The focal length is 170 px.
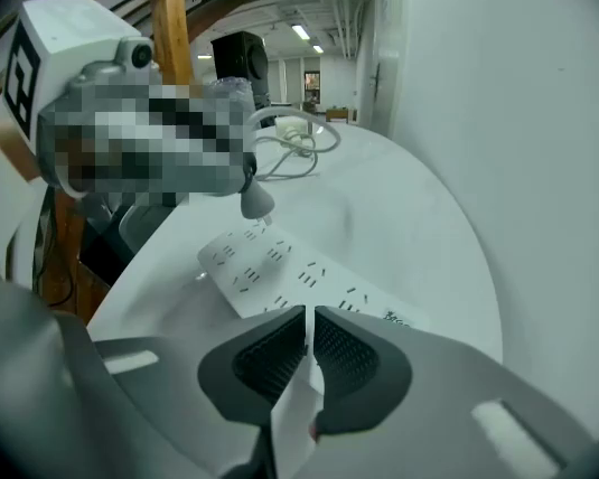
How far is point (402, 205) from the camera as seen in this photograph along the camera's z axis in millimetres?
239

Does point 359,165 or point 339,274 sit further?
point 359,165

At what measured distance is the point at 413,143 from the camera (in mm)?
420

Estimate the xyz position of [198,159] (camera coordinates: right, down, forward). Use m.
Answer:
(-0.059, -0.045, 0.085)

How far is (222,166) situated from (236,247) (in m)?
0.099

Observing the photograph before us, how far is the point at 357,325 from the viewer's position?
0.082m

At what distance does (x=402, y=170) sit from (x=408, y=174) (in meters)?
0.016

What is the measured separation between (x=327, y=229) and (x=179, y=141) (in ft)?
0.603

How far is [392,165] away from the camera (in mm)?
332

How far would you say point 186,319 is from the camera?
0.157m

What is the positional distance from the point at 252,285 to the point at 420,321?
0.465 feet

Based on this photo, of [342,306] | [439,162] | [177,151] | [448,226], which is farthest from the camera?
[439,162]

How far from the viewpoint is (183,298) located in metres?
0.173

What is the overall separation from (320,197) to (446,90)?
0.386 meters

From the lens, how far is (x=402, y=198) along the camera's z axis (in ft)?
0.821

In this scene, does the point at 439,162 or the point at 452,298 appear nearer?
the point at 452,298

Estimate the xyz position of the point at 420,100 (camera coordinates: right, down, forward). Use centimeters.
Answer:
(35.4, -41.2, 33.5)

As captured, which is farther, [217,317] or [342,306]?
[217,317]

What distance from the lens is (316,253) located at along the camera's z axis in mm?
163

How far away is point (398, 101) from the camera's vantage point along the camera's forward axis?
1.680ft

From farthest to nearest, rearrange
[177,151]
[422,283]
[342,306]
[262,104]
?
1. [262,104]
2. [422,283]
3. [342,306]
4. [177,151]

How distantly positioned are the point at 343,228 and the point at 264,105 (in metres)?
2.582

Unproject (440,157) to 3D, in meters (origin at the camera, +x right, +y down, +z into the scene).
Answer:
(0.316, -0.182, 0.282)
